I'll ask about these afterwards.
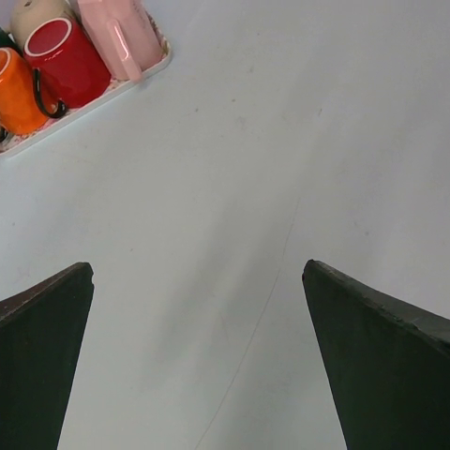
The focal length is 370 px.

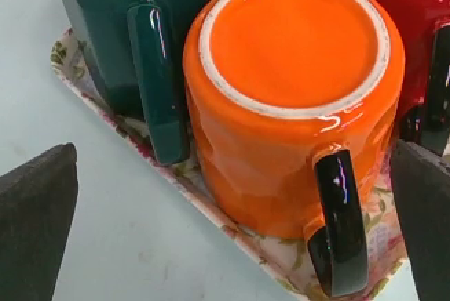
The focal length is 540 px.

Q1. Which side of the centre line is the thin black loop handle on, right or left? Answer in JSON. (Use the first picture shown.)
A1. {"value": "left"}

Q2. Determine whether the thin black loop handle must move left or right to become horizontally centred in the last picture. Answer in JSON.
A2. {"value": "left"}

